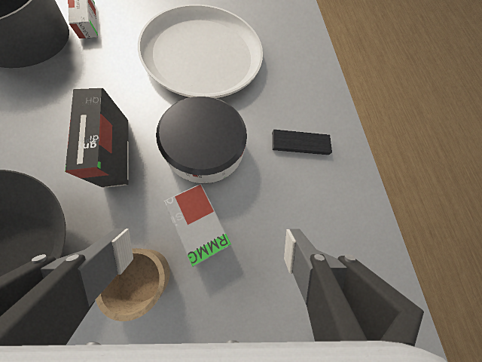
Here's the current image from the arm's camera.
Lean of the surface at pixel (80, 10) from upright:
90 deg
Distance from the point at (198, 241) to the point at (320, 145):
0.17 m
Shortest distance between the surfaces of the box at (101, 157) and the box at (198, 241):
0.05 m
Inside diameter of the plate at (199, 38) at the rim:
0.15 m
